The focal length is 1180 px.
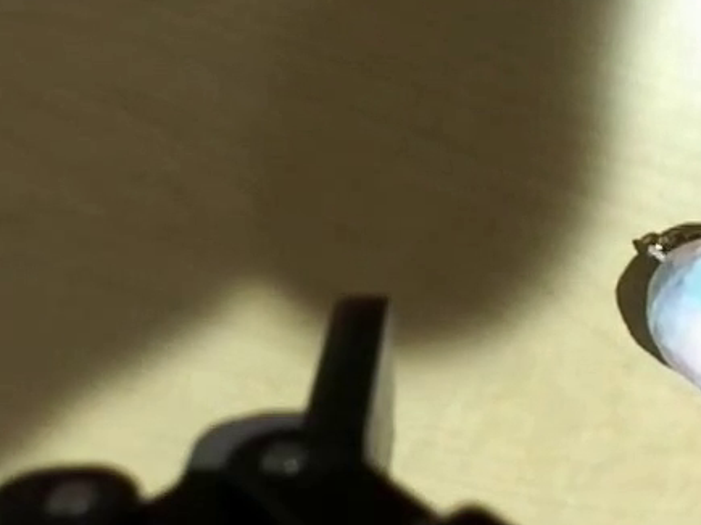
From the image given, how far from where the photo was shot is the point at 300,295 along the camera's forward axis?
0.46m

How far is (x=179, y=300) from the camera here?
0.46 meters

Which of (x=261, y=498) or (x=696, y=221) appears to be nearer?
(x=261, y=498)

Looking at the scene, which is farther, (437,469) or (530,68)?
(437,469)

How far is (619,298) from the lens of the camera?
0.44 meters

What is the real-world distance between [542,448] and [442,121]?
0.14 meters

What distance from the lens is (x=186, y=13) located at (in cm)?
42.8

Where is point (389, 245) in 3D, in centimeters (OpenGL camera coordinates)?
(1.5, 0.6, -44.5)

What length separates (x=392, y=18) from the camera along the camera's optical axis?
419 millimetres

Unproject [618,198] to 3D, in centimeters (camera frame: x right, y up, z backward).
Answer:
(9.9, 2.3, -42.7)

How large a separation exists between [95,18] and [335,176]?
0.10 meters

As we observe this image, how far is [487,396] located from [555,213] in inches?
3.08

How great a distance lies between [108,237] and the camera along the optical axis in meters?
0.46

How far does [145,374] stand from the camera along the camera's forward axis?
1.558 ft

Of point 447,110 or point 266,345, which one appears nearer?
point 447,110

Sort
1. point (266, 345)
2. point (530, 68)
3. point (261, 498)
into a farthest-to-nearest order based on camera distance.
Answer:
point (266, 345)
point (530, 68)
point (261, 498)

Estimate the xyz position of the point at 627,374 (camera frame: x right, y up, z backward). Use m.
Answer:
(0.107, -0.043, -0.447)

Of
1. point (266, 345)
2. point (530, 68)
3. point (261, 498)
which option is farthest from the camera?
point (266, 345)

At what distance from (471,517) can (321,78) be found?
0.34m

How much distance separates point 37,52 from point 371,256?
14.1cm

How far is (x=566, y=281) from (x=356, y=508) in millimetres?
341

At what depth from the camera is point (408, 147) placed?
17.02 inches

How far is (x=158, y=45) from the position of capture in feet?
1.42
